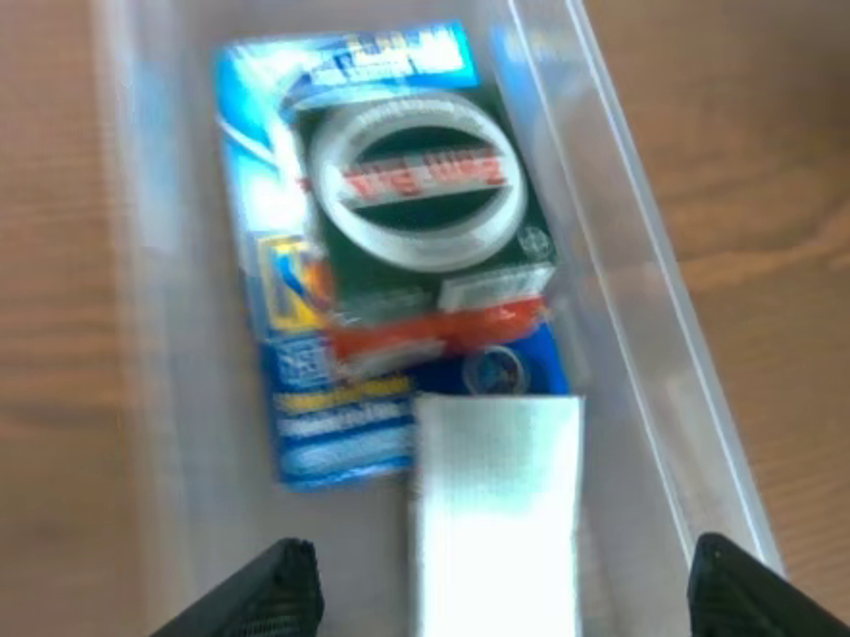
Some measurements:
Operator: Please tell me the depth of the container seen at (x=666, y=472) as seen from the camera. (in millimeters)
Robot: 254 mm
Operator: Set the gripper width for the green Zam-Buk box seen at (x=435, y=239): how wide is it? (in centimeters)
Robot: 5.9 cm
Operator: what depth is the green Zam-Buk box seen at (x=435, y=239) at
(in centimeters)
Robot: 16.7 cm
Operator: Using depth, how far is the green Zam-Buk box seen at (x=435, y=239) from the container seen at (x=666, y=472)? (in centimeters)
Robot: 14.6 cm
